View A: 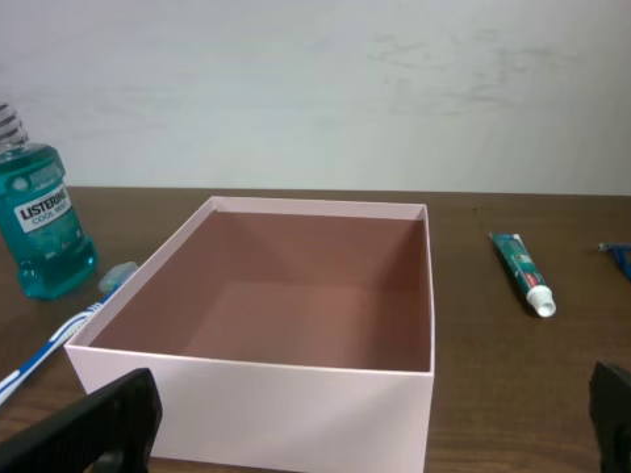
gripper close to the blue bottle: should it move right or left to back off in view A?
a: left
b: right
b: right

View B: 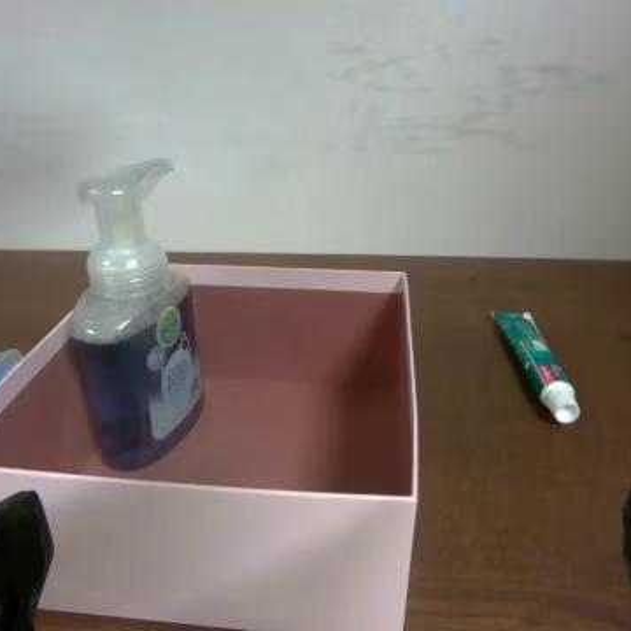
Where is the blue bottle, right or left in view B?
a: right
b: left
b: left

